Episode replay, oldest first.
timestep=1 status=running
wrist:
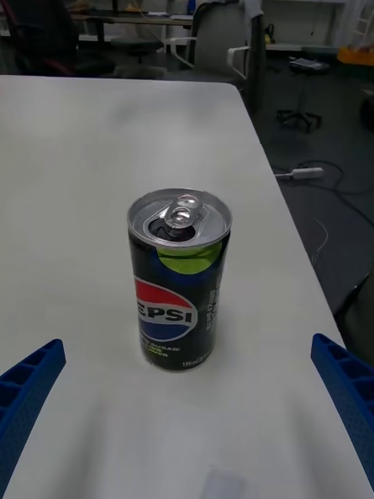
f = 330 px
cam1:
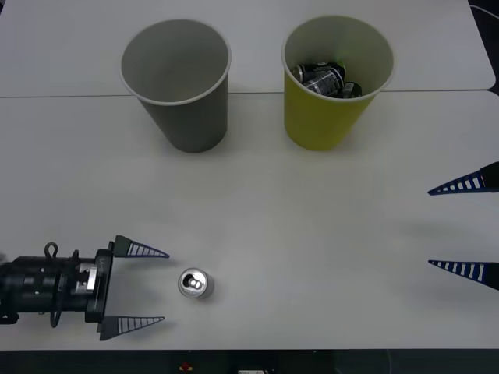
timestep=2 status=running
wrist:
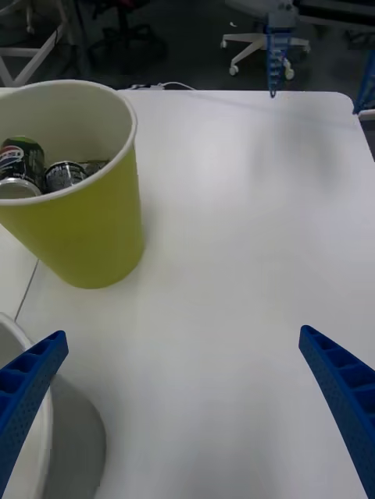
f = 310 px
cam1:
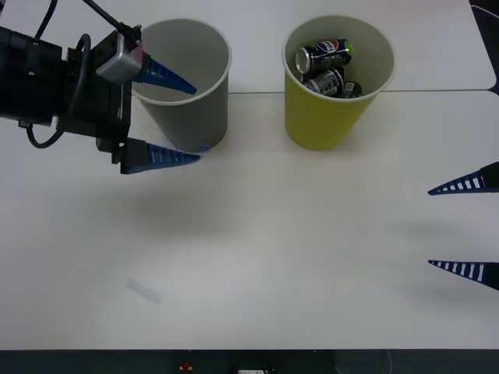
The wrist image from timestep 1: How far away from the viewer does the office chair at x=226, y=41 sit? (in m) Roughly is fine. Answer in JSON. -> {"estimate_m": 2.3}
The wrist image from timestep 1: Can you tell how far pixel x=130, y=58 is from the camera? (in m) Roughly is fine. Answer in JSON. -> {"estimate_m": 3.4}
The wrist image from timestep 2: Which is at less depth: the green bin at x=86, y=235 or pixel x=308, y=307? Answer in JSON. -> {"estimate": "green bin at x=86, y=235"}
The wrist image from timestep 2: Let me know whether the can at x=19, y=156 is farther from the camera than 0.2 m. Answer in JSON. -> {"estimate": true}
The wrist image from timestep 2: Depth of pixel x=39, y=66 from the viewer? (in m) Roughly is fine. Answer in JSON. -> {"estimate_m": 2.6}
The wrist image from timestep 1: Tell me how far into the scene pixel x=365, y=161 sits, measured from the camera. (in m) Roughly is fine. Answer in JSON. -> {"estimate_m": 2.4}
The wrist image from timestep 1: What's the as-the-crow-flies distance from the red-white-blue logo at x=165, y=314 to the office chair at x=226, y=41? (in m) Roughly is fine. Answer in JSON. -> {"estimate_m": 2.6}
